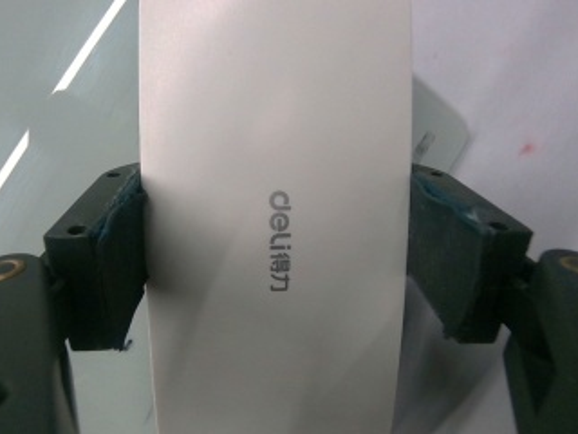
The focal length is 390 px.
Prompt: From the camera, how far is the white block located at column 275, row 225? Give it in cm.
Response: 9 cm

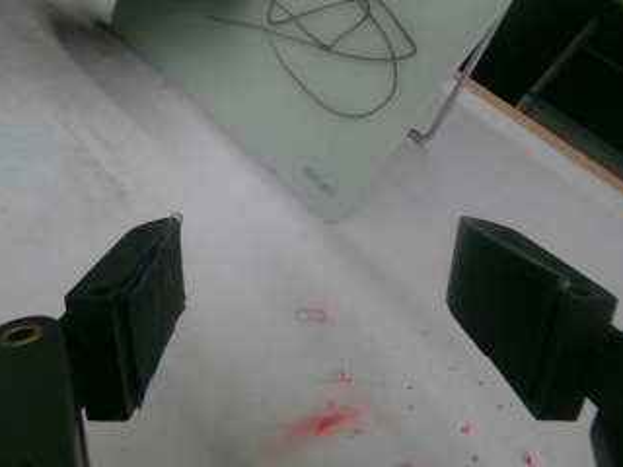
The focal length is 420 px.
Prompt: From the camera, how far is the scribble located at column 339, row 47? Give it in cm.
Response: 21 cm

